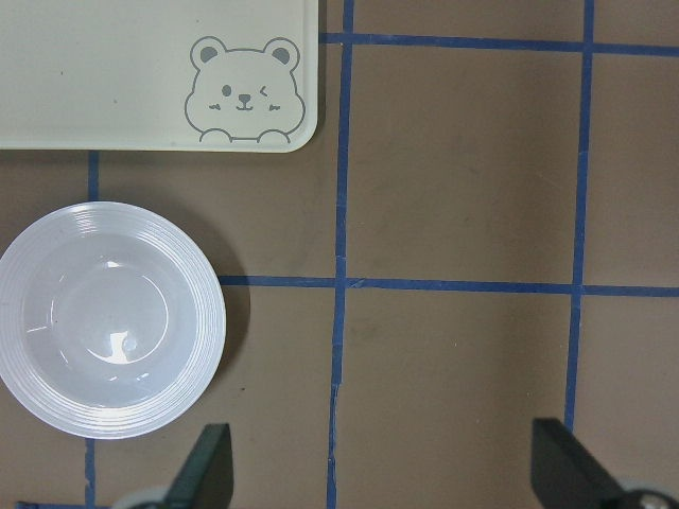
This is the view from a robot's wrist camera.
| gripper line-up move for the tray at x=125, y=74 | left by 8.7 inches and up by 8.0 inches |
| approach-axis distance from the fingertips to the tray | 13.1 inches |
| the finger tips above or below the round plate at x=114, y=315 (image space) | below |
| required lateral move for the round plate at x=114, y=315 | left |
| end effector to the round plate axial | 12.7 inches |
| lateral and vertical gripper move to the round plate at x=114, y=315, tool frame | left by 9.4 inches and down by 1.3 inches |
